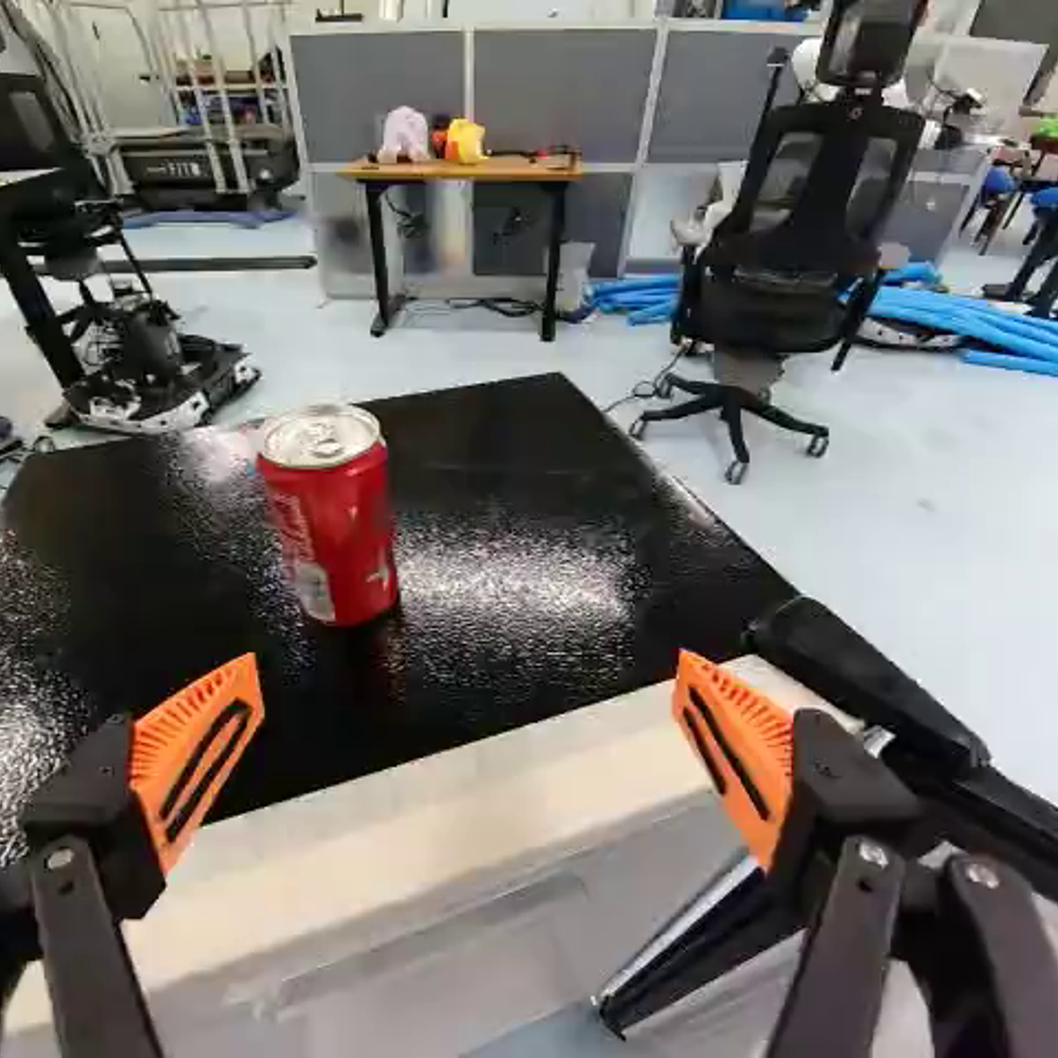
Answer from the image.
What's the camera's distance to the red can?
22.5 cm

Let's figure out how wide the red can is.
5.0 cm

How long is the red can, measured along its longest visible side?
10.9 cm

